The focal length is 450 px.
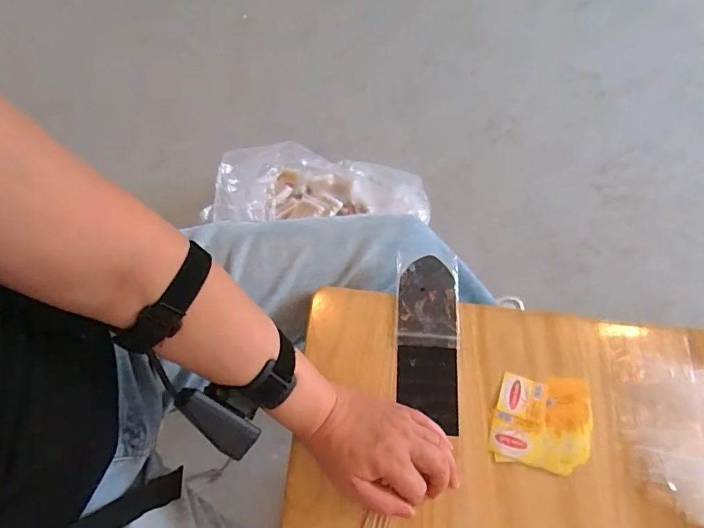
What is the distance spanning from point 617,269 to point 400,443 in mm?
857

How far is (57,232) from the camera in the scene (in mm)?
229

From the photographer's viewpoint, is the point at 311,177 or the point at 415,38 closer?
the point at 311,177

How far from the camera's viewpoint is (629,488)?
424mm

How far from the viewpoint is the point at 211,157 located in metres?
1.152

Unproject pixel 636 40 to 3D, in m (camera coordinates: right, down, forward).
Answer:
(0.774, -0.611, 1.258)

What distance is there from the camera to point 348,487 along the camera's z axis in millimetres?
376

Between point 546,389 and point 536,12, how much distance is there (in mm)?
1247

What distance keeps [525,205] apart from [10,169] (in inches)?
41.01

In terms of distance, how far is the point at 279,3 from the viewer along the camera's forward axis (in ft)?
4.272

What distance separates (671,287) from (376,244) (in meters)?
0.813

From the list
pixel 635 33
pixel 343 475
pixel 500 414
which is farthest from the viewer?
pixel 635 33

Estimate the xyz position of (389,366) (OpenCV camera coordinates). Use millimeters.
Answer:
(37, 104, 454)

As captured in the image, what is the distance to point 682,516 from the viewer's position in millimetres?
411

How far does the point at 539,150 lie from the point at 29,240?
1.132 meters

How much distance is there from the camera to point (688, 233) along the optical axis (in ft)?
3.431

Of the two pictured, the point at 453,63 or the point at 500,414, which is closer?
the point at 500,414

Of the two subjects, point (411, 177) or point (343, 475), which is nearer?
point (343, 475)

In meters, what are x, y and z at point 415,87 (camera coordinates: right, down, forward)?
(0.191, -0.539, 1.380)

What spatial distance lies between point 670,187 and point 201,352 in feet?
3.899

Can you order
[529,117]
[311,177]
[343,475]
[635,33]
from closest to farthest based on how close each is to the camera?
[343,475] < [311,177] < [529,117] < [635,33]

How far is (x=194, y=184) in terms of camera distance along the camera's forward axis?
3.897ft

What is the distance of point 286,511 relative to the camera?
0.413 m
